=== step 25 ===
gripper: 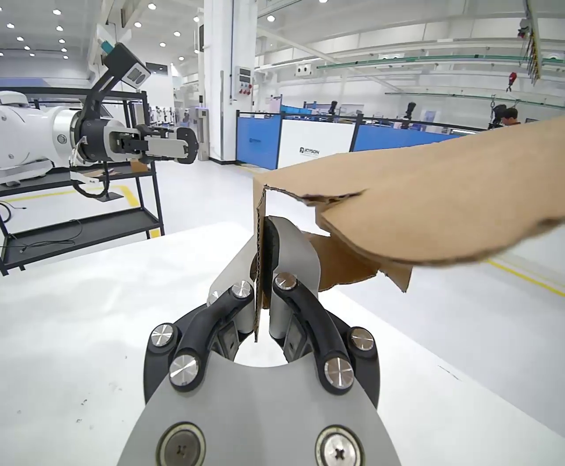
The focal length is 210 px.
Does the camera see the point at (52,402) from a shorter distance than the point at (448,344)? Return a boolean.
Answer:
true
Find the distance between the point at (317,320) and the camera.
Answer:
7.0 centimetres
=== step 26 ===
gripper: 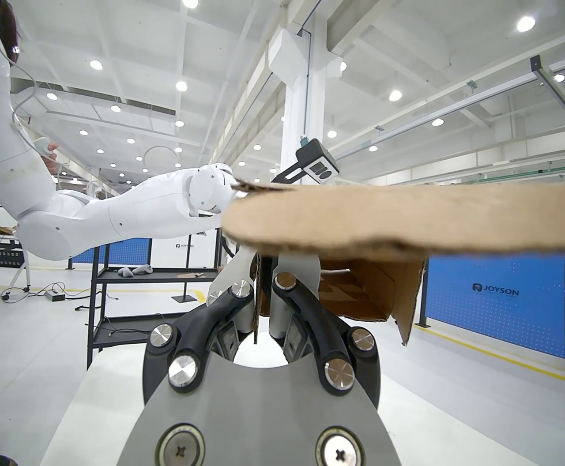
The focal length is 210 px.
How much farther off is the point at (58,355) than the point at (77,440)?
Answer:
120.4 centimetres
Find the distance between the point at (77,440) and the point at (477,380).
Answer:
241.6 centimetres
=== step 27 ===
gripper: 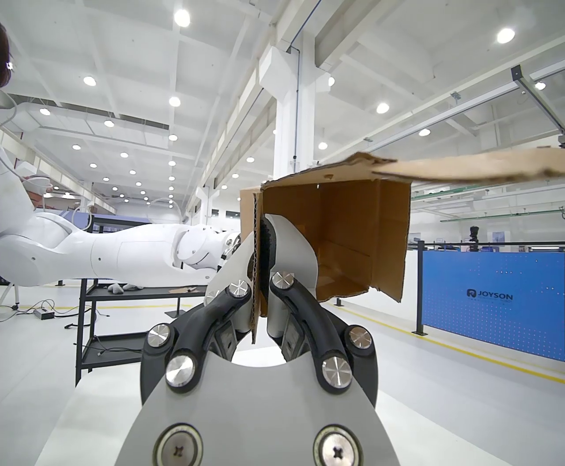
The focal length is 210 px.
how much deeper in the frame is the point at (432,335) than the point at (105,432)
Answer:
207.9 centimetres
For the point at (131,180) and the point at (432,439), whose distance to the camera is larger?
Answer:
the point at (131,180)
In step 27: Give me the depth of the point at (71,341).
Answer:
190.1 centimetres
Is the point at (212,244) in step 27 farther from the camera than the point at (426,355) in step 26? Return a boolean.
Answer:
false
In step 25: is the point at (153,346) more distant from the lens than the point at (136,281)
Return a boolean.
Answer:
false
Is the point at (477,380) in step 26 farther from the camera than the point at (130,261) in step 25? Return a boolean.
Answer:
true
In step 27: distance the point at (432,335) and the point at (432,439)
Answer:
288.4 centimetres
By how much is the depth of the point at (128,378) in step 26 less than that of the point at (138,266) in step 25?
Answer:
7.5 centimetres
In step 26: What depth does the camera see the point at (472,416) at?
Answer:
110.7 centimetres
